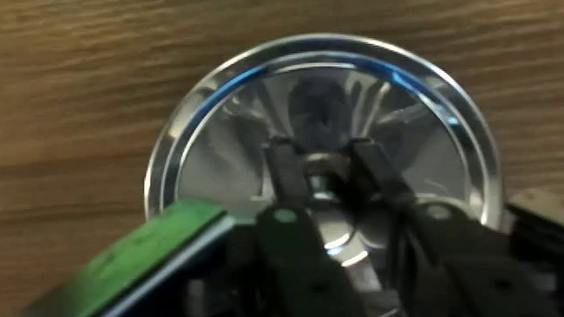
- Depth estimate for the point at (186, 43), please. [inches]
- 8.2 in
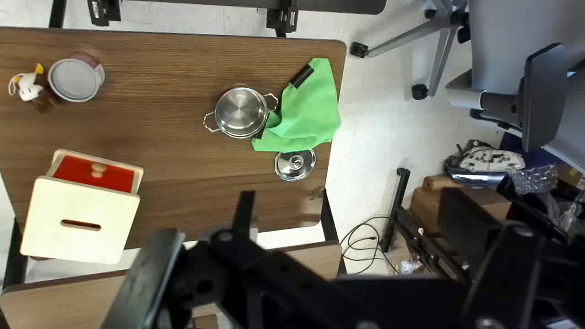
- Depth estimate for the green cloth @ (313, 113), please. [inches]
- 26.7 in
